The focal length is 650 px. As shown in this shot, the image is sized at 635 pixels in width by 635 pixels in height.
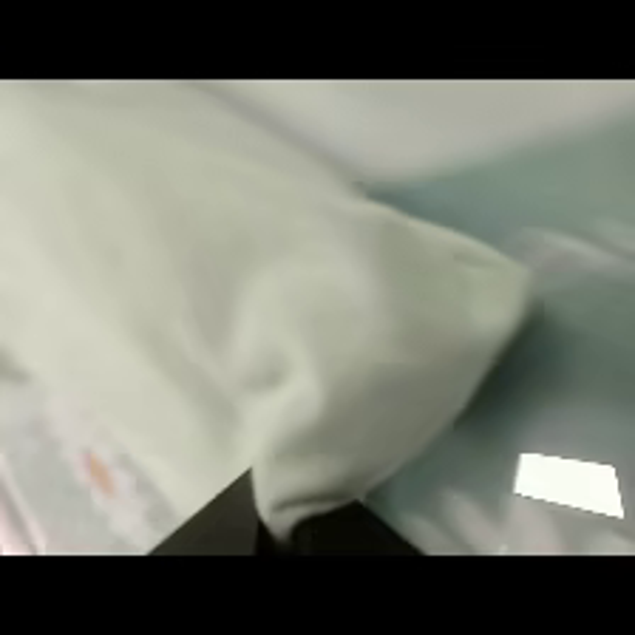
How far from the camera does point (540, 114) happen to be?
119mm

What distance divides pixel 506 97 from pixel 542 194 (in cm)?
2.0

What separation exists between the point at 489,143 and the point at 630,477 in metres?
0.08

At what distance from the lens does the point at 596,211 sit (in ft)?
0.39

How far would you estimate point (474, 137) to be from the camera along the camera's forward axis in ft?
0.43

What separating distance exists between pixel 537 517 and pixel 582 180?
0.09m

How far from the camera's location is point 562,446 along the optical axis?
14.9 centimetres

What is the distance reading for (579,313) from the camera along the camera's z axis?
0.13 m

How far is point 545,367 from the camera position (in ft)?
0.47

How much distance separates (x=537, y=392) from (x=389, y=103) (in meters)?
0.07

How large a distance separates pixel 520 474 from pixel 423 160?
0.262 ft

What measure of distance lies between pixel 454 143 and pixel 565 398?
0.199 ft

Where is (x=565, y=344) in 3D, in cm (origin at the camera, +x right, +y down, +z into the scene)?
(6.2, -0.2, 13.8)

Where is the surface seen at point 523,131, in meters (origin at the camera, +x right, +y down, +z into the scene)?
(0.047, -0.042, 0.124)

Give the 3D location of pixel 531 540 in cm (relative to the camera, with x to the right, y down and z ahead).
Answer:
(6.5, 4.8, 16.5)

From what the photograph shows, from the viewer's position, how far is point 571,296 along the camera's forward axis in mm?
133

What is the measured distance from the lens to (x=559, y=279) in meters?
0.13

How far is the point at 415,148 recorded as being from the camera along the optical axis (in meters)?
0.14
